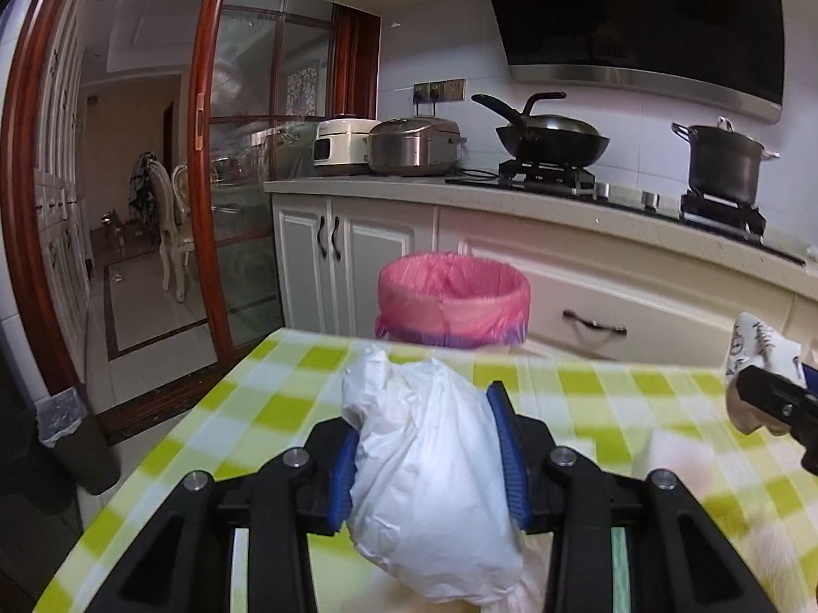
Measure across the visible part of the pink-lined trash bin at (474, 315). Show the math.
Real span ≈ 22.8 cm
Opposite edges: (378, 295), (529, 305)
Apparent span = √((529 - 378)² + (305 - 295)²) = 151 px
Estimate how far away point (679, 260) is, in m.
0.455
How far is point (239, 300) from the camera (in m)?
1.329
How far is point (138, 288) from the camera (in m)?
2.247
